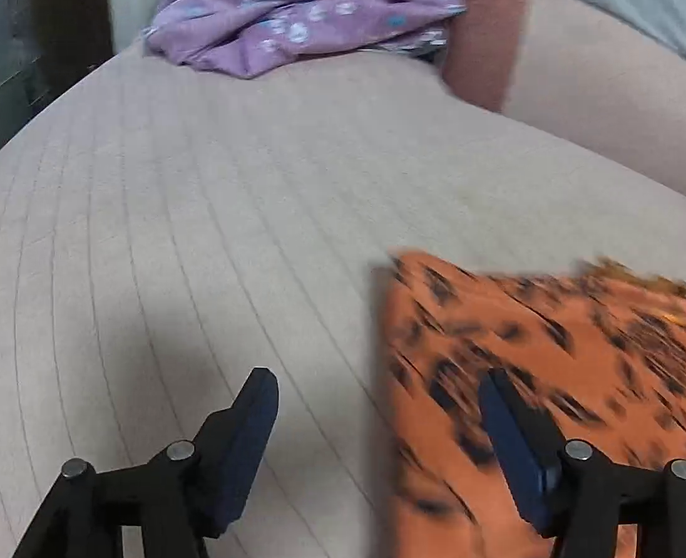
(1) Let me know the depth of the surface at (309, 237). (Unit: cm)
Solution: 28.2 cm or so.
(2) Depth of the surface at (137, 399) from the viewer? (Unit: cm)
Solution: That's 19.1 cm.
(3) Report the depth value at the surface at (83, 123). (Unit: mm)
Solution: I'd estimate 353 mm.
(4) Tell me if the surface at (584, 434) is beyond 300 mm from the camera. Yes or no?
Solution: No.
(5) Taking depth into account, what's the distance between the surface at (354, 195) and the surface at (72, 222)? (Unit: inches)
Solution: About 9.6 in.
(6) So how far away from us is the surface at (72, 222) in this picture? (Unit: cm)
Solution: It's roughly 26.5 cm from the lens.
